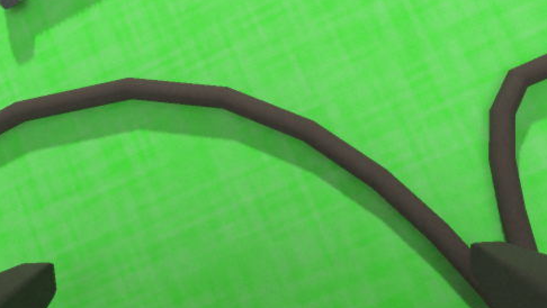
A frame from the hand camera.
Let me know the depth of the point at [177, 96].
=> 13.7 cm
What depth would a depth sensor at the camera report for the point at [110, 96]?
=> 14.0 cm
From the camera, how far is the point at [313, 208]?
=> 13.5 cm
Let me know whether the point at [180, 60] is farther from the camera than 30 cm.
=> no
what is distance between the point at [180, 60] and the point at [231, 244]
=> 4.6 cm
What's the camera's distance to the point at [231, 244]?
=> 13.7 cm
